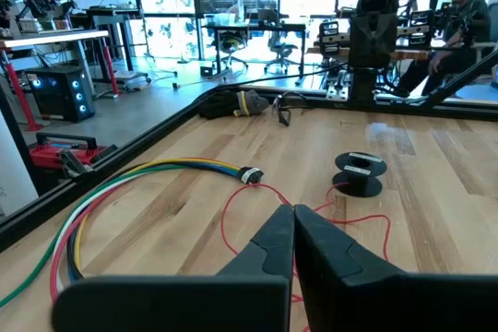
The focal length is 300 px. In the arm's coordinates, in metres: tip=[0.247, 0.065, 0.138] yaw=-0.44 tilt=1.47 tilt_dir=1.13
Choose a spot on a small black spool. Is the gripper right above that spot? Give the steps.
Small black spool: pixel (361, 165)
Where the gripper would land: below the picture
Error right in the picture ≈ 0.109 m
Error up in the picture ≈ 0.266 m
Picture right, in the arm's axes = (cos(yaw), sin(yaw)) = (cos(-0.44), sin(-0.44)) = (0.905, -0.426)
Picture up, in the arm's axes = (-sin(yaw), cos(yaw)) = (0.426, 0.905)
Move = error right * picture right + error up * picture up = 0.109 * (0.905, -0.426) + 0.266 * (0.426, 0.905) = (0.212, 0.194) m
Target = tip + move = (0.247, 0.065) + (0.212, 0.194) = (0.459, 0.259) m
Length of the move = sqrt(0.212^2 + 0.194^2) = 0.287 m
Lined up (within 0.02 m)? 0.287 >= 0.02, so no
